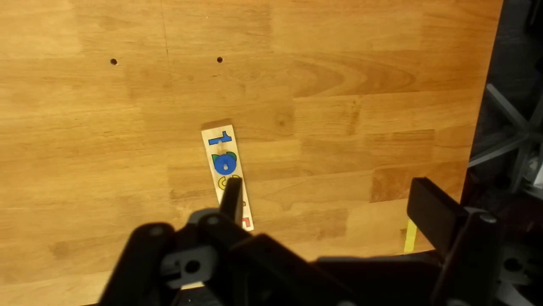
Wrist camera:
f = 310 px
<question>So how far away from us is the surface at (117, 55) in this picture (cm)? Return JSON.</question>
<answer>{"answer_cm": 47.0}</answer>
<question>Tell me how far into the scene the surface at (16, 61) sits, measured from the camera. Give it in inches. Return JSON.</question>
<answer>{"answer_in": 17.7}</answer>
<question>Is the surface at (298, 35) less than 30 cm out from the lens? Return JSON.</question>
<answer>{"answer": false}</answer>
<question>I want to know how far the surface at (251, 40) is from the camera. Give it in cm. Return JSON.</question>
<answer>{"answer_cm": 49.7}</answer>
